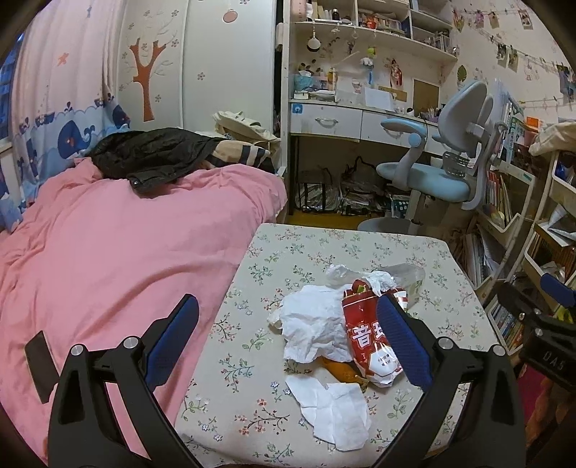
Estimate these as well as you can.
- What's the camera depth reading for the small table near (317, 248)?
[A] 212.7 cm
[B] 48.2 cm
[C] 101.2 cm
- B
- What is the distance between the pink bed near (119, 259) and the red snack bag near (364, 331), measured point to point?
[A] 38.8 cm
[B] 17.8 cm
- A
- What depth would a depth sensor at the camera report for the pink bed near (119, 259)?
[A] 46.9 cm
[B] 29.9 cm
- B
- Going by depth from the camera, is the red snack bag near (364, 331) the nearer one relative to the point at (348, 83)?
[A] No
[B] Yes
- B
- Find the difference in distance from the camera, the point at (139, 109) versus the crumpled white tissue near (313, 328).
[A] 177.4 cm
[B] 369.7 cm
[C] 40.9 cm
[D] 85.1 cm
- D
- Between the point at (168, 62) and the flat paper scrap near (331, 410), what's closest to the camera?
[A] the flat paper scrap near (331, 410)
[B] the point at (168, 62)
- A
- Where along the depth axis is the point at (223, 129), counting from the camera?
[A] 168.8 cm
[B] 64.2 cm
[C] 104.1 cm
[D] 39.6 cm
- C
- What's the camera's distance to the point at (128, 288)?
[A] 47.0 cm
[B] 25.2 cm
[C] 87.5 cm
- B
